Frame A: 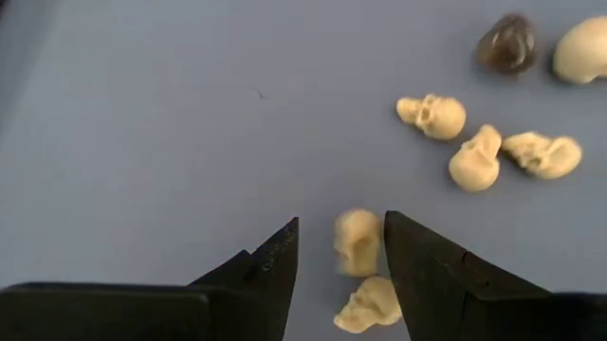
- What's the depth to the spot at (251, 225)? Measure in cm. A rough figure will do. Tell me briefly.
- About 12 centimeters.
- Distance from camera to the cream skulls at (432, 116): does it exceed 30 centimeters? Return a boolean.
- false
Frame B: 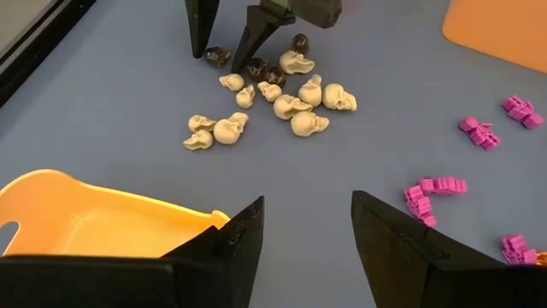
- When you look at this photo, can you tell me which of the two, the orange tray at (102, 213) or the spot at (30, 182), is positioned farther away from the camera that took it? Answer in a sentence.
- It's the orange tray at (102, 213).
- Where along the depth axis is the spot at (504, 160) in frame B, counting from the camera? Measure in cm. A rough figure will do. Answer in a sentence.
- That's 25 centimeters.
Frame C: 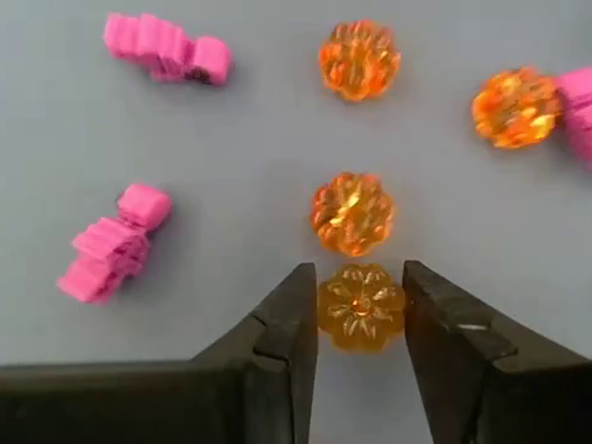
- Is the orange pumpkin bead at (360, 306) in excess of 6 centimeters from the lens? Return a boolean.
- true
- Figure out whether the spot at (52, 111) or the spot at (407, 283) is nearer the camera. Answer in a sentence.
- I'd say the spot at (407, 283).
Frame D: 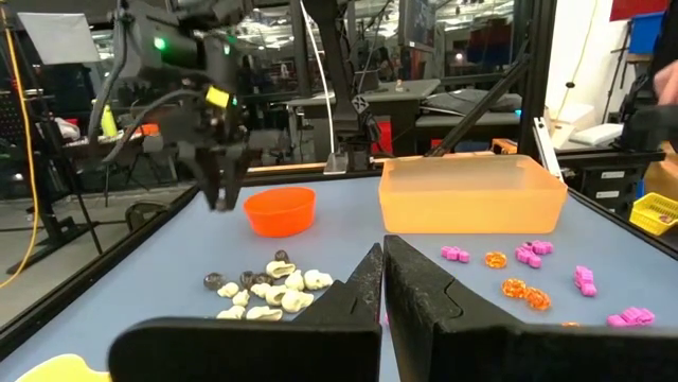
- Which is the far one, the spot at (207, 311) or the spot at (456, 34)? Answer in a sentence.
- The spot at (456, 34) is the farther one.
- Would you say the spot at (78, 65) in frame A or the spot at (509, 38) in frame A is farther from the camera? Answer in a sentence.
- The spot at (78, 65) in frame A is deeper.
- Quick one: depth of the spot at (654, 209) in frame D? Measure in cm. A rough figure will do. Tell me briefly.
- About 114 centimeters.
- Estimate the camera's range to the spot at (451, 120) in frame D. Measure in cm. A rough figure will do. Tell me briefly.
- 101 centimeters, roughly.
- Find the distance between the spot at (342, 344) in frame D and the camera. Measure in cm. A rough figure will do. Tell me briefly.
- 3 centimeters from the camera.
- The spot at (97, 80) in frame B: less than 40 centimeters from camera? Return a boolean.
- true
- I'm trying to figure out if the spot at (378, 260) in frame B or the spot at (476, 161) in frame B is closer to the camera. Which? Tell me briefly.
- The spot at (378, 260) in frame B.
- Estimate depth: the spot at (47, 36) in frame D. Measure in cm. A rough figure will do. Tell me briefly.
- Maybe 248 centimeters.
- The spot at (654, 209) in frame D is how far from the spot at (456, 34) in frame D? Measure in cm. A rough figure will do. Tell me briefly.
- Looks like 274 centimeters.
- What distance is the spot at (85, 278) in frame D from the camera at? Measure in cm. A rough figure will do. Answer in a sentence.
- It's about 44 centimeters away.
